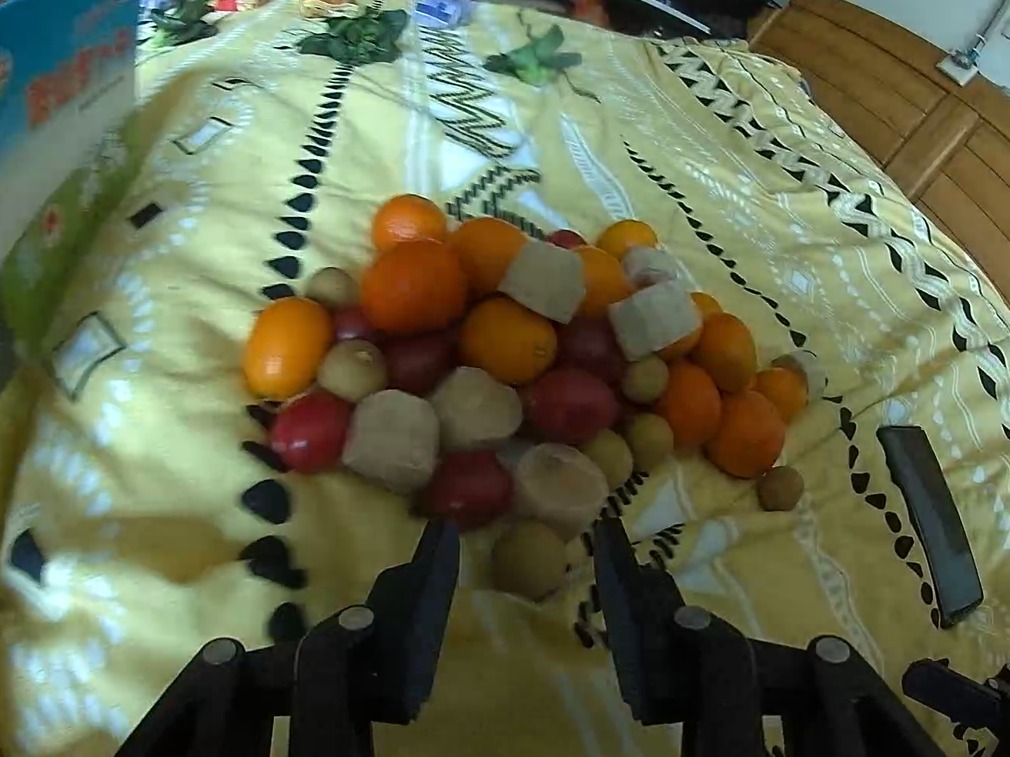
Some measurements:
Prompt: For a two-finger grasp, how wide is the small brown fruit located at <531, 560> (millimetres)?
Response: Best guess: 25 mm.

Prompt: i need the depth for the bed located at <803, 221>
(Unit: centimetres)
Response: It's 46.5 cm away.

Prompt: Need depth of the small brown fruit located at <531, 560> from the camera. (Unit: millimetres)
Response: 143 mm.

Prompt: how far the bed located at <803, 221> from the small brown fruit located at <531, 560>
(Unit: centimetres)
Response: About 53.1 cm apart.

